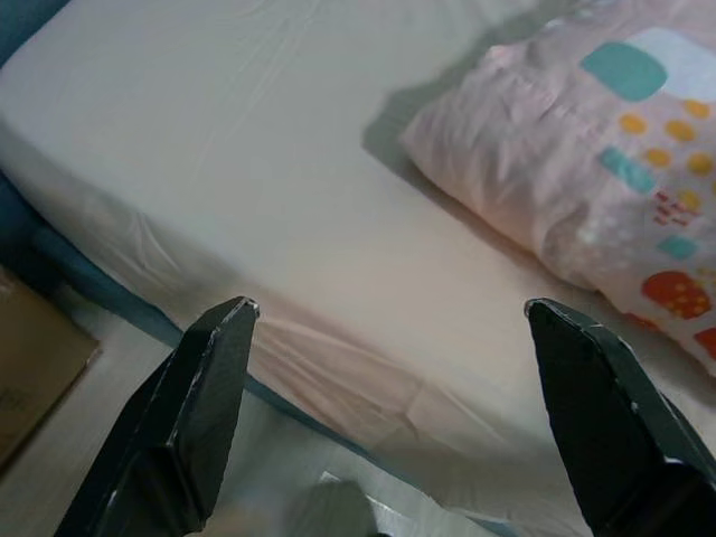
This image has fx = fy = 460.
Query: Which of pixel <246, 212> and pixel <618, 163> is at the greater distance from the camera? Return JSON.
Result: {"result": "pixel <246, 212>"}
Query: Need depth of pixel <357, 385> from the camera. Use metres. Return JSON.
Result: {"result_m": 0.327}
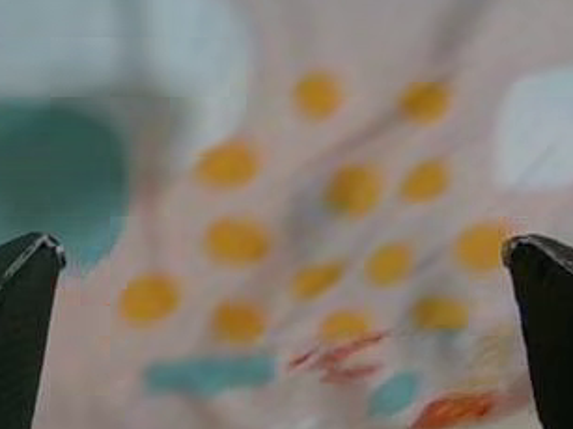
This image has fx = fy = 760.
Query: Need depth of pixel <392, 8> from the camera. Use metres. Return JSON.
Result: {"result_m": 0.193}
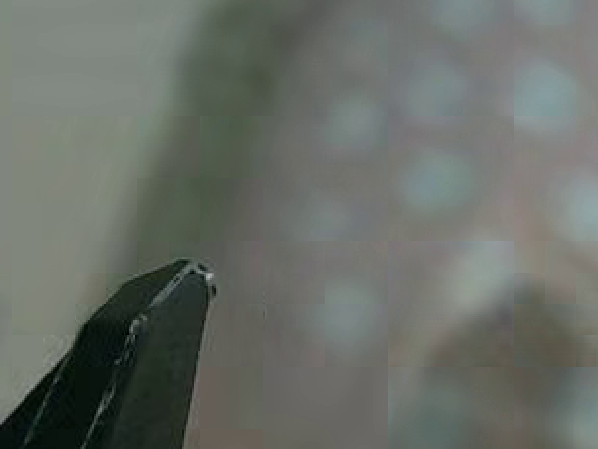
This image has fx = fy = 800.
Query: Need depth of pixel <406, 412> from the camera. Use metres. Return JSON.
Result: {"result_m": 0.143}
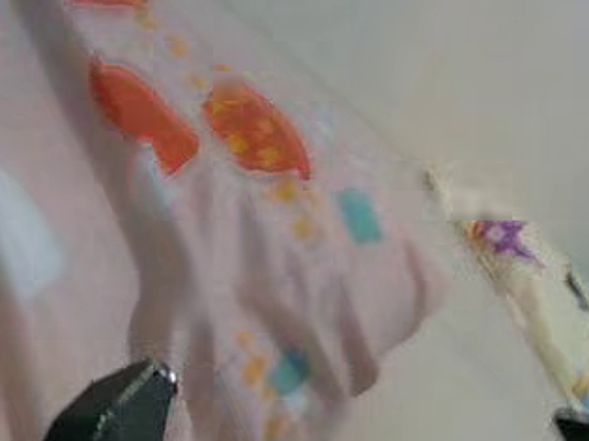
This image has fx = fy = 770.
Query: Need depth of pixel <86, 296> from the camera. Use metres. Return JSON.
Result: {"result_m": 0.219}
